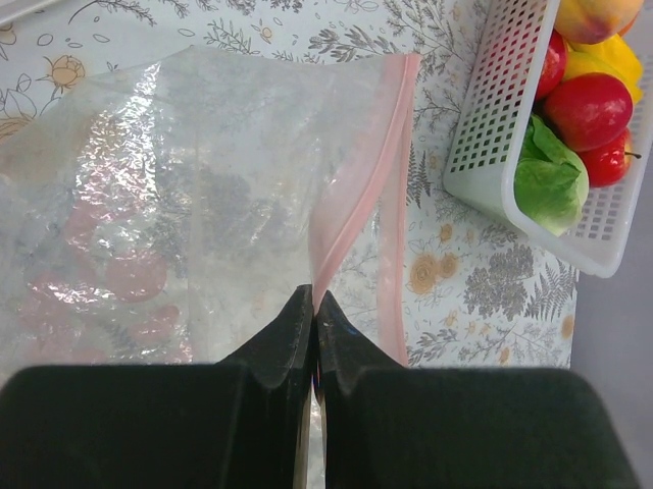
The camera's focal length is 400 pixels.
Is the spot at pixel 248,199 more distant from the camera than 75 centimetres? no
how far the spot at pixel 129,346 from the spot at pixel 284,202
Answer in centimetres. about 16.1 centimetres
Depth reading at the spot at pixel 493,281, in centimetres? about 51.5 centimetres
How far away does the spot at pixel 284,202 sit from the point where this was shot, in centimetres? about 33.6 centimetres
